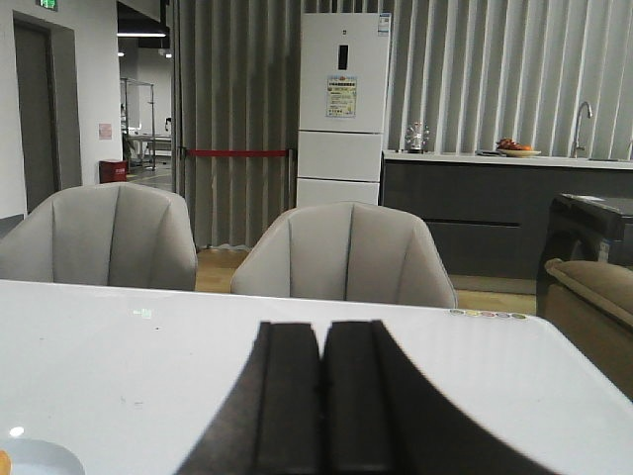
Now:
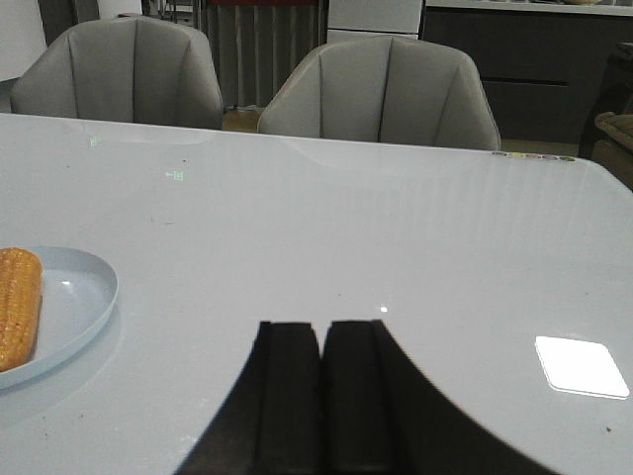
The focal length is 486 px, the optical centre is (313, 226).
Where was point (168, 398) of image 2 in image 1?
out of view
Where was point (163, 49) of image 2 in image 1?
[143, 212]
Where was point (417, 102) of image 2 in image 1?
[379, 260]
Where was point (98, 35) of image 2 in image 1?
[81, 200]
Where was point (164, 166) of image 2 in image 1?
[137, 335]
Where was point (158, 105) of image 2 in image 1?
[134, 262]
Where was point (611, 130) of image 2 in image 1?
[561, 275]
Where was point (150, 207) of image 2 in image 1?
[121, 384]
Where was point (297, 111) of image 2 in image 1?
[267, 269]
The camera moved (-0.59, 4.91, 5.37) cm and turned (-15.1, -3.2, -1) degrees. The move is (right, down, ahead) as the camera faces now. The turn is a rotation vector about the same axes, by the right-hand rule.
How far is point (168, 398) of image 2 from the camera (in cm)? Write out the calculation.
Match in image 1: out of view, so can't triangulate
Depth ≈ 33.5 cm
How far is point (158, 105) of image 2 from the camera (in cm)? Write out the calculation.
Match in image 1: (134, 262)
Lens distortion: small
Corrected for the turn = (134, 262) rotated by (15.1, 3.2, 1) degrees = (162, 130)
Parallax in y = 130 - 105 = 25 px
Pixels from centre = 130 - 226 = -96 px
Depth = (focal length * move down - pixels from centre * move ahead) / parallax = (486 * 4.91 - (-96) * 5.37) / 25 = (2386.26 - (-515.52)) / 25 = 2901.78 / 25 = 116.1 cm
